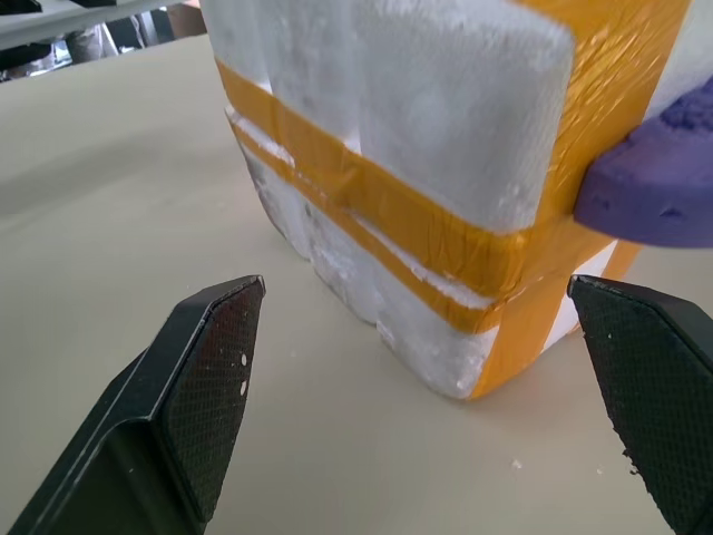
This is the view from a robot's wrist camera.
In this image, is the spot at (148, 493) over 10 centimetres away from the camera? no
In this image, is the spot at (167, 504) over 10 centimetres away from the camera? no
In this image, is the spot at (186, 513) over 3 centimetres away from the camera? yes
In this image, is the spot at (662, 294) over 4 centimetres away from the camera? yes
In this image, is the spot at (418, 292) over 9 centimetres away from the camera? yes
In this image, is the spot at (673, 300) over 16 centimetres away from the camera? no
